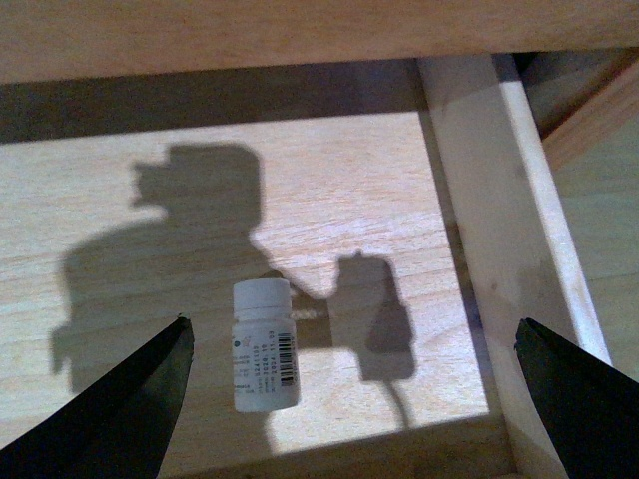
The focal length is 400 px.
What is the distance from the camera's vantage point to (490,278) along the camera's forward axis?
19.8 centimetres

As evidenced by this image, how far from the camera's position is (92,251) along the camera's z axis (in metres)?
0.20

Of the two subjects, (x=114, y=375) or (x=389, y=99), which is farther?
(x=389, y=99)

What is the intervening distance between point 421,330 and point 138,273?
150mm

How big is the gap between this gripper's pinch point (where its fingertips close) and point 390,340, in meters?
0.11

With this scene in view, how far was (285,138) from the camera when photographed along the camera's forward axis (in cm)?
23.0

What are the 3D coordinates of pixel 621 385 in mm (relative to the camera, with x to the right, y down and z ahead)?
(57, 27, 74)

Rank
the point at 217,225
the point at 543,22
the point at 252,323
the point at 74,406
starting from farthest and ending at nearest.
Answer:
the point at 217,225 > the point at 252,323 > the point at 543,22 > the point at 74,406

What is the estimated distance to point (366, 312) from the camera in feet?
0.69

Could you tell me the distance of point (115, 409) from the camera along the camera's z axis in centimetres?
6.7

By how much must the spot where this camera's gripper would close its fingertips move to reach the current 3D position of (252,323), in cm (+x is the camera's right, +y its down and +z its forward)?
(-3.7, 1.2, 7.3)

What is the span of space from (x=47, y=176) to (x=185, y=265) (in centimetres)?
9.0

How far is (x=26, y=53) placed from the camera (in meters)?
0.10

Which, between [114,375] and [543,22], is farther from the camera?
[543,22]

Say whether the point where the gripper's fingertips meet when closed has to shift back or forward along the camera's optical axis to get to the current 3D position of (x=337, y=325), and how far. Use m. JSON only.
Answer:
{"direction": "forward", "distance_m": 0.106}

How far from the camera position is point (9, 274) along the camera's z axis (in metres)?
0.20

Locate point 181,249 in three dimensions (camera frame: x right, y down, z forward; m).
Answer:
(-0.073, 0.003, 0.208)

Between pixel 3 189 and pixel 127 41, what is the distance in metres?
0.17

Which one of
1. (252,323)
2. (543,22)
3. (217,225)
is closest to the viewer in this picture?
(543,22)

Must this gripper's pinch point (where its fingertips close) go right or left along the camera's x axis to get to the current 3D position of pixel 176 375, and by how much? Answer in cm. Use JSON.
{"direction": "left", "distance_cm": 4.0}

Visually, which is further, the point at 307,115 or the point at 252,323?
the point at 307,115

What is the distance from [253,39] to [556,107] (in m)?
0.13

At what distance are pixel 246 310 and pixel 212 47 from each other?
110 millimetres

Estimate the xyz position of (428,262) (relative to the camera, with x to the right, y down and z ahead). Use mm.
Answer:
(60, 10, 219)

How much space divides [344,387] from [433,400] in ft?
0.15

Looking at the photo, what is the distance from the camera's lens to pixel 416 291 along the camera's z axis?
0.21 m

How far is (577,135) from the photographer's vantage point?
0.587 feet
